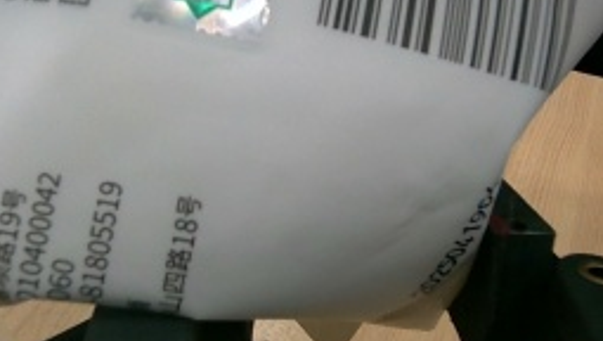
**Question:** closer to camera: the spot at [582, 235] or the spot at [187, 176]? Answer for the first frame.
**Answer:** The spot at [187, 176], by the look of it.

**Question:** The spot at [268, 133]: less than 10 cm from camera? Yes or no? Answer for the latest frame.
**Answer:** yes

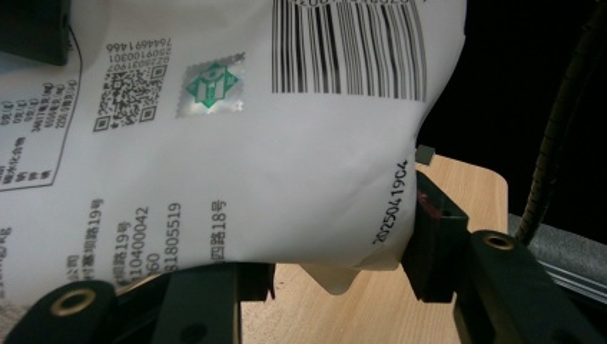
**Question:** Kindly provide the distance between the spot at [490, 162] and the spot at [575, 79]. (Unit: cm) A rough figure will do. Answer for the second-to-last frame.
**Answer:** Best guess: 34 cm.

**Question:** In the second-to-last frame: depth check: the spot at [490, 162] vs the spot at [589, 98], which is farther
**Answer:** Farther: the spot at [589, 98]

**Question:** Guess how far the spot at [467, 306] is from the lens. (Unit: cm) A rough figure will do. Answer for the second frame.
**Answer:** Close to 7 cm.

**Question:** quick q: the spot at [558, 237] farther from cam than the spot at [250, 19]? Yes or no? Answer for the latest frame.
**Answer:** yes

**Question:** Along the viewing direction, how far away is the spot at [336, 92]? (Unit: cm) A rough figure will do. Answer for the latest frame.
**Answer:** Roughly 7 cm.

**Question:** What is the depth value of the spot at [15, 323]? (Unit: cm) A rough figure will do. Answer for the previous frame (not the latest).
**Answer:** Roughly 19 cm from the viewpoint.

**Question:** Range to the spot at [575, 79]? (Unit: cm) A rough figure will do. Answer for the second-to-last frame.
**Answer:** 36 cm.

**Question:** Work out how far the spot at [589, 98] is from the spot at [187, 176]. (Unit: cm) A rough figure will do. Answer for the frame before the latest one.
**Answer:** My estimate is 35 cm.

